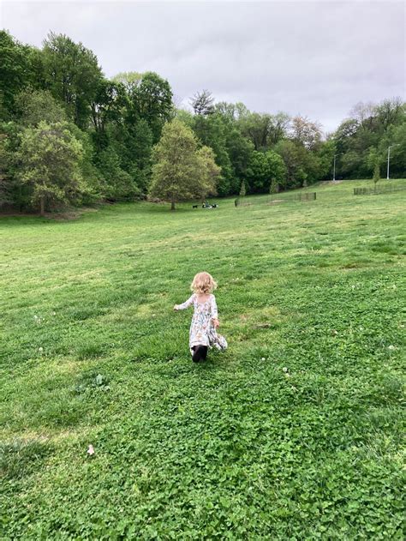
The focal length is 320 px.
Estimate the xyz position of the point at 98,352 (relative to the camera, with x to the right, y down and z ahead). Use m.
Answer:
(-1.44, 1.13, 4.46)

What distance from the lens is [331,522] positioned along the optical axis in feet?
6.48

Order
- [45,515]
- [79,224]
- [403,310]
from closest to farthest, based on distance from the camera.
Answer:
[45,515], [403,310], [79,224]

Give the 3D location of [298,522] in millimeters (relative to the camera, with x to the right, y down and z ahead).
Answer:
(586, 1546, 1993)

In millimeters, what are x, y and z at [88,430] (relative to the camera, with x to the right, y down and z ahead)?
(-1041, 1458, 2955)

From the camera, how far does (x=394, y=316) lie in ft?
14.4

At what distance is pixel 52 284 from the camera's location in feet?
27.8

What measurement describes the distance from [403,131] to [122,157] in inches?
1956

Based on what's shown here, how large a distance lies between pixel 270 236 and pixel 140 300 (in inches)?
296

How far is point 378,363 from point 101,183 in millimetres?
38504

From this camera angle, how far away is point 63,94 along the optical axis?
139 ft

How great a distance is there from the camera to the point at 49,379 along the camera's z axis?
152 inches

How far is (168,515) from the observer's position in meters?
2.13

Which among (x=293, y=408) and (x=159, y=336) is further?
(x=159, y=336)

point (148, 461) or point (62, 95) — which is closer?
point (148, 461)

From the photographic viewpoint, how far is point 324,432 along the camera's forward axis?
2.64 m

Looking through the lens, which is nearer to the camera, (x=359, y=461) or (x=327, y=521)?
(x=327, y=521)

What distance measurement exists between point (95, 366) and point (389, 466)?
10.5 ft

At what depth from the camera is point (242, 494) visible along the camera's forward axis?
221 cm

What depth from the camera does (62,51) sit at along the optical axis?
135ft

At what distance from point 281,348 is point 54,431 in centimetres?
259

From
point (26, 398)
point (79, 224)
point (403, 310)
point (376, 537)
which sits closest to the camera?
point (376, 537)

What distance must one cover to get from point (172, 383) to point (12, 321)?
13.3 feet
